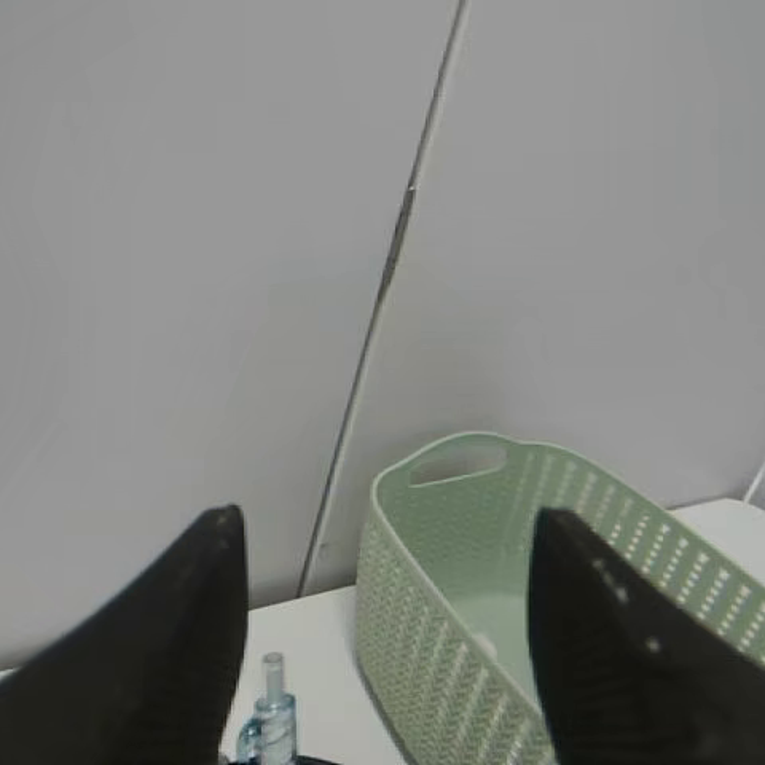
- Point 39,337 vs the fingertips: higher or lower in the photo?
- Higher.
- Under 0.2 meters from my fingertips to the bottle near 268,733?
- Yes.
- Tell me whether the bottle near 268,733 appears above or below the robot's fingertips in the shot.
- Below.
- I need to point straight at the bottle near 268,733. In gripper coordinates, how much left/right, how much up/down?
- 0.028 meters left, 0.087 meters down.
